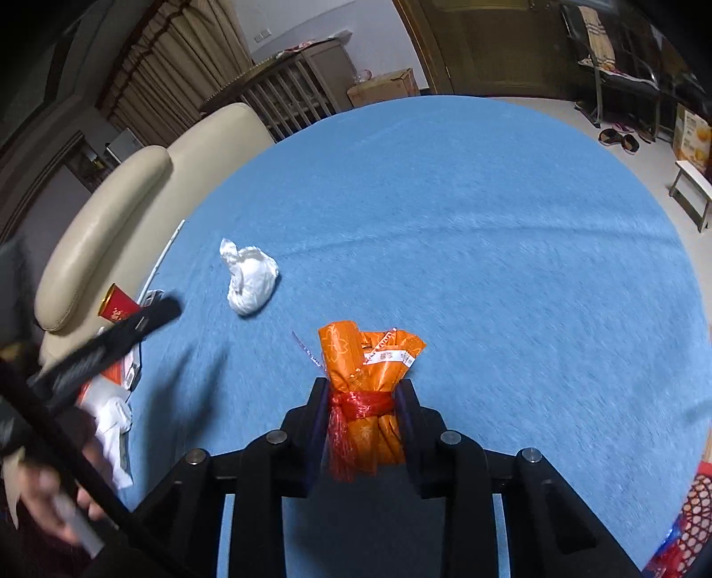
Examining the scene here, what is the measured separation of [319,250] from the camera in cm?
25.0

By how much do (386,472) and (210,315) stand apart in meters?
0.250

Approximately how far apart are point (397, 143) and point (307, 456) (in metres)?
0.361

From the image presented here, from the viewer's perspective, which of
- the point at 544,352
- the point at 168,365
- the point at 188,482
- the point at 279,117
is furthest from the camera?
the point at 279,117

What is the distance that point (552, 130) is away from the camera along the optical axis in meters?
0.217

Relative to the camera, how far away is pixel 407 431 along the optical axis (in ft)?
0.269

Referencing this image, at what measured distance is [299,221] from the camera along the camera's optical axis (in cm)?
29.2

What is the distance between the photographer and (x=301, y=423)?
0.280 ft

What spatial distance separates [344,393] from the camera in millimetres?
111

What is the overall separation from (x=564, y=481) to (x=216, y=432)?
0.236 metres

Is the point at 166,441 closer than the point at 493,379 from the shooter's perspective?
No

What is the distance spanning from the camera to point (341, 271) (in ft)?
0.734

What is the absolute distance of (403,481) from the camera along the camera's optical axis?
0.420ft

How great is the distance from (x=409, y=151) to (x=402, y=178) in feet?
0.199

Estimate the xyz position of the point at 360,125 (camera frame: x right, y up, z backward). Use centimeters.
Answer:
(0.1, 32.7, -39.4)

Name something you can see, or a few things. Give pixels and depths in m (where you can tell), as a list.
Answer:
- red basket (694, 516)
- orange wrapper (367, 369): 0.119 m

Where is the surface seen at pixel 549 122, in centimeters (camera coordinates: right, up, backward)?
(25.1, 25.3, -22.8)

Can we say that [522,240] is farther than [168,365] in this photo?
No
